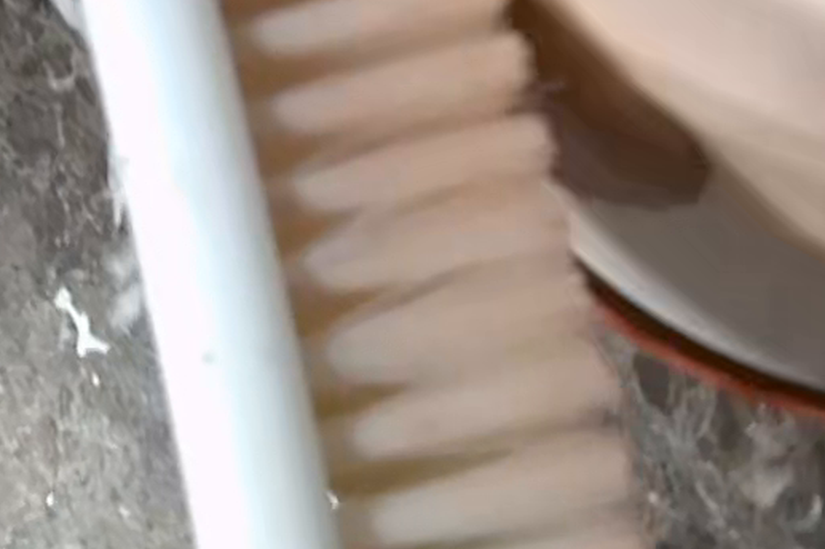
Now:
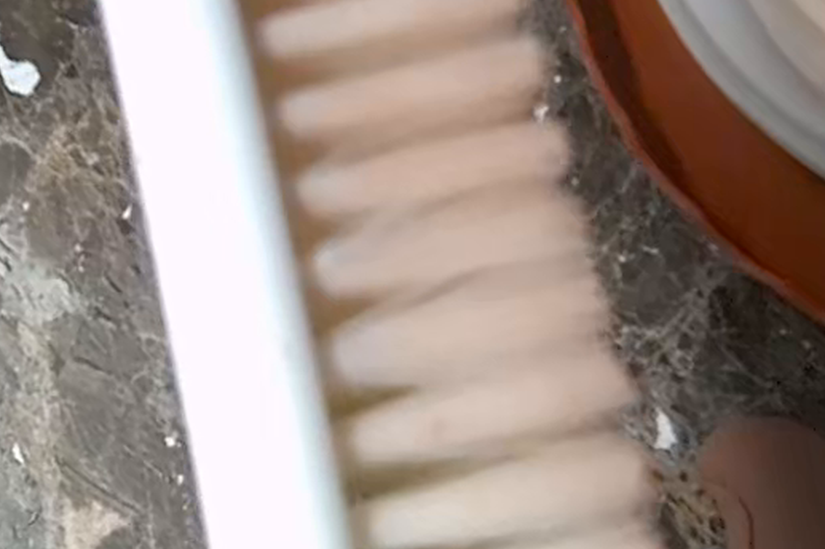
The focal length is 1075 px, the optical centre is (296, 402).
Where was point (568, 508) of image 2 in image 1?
moved
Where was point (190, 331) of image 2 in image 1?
moved
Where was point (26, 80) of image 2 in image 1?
out of view
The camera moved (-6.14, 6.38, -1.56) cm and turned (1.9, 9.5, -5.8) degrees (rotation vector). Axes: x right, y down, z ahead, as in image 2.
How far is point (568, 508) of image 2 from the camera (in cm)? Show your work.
Match in image 1: it moved, so can't triangulate
Estimated depth ≈ 7.4 cm
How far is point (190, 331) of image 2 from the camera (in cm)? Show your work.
Match in image 1: it moved, so can't triangulate
Estimated depth ≈ 6.9 cm
